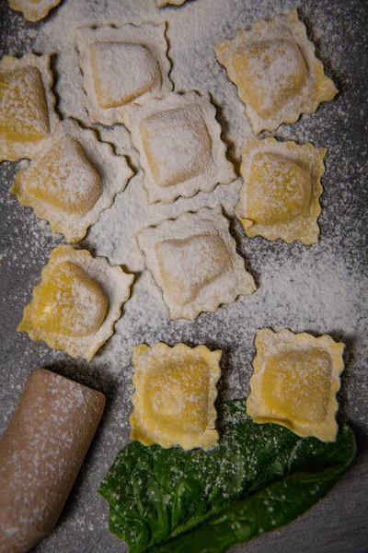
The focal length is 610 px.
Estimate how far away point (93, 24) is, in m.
0.31
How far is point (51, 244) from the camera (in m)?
0.32
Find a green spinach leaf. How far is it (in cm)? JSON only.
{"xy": [221, 485], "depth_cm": 30.3}
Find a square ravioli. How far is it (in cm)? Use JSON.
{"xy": [276, 72], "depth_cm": 30.0}
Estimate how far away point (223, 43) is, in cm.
30.8
